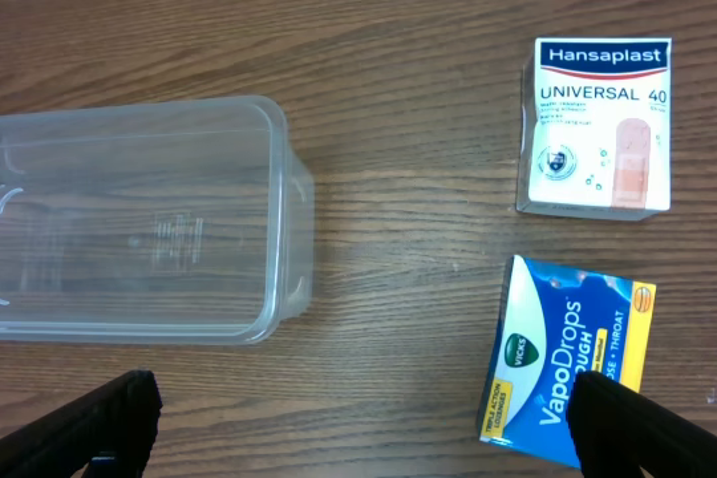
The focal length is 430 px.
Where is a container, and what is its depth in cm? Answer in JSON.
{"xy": [126, 211], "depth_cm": 35.2}
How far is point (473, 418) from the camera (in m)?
0.282
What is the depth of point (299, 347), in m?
0.310
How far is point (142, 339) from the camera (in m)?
0.242
